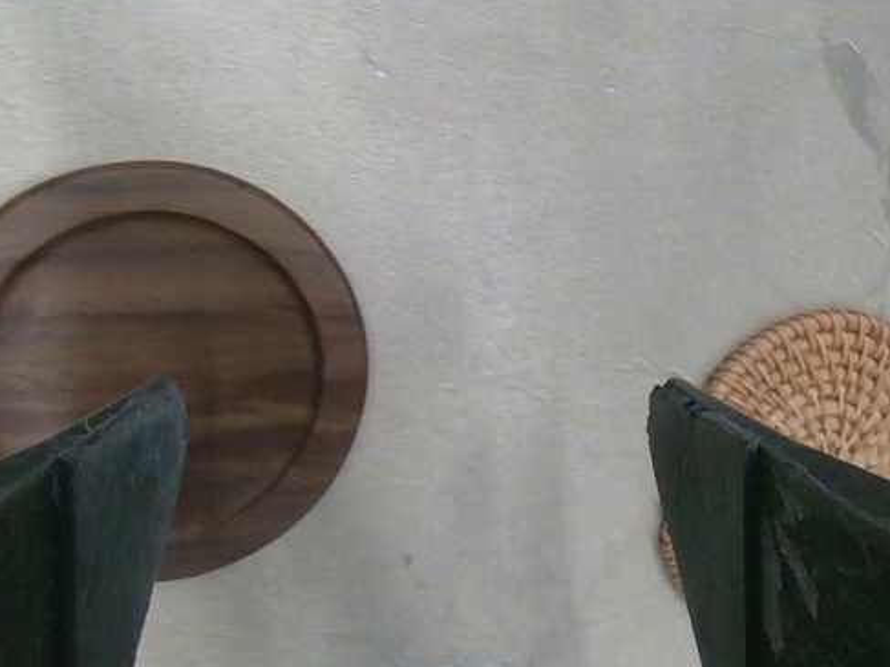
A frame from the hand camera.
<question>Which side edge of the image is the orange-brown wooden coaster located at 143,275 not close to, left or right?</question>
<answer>Right.</answer>
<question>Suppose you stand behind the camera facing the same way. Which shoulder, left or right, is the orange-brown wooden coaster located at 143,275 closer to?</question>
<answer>Left.</answer>
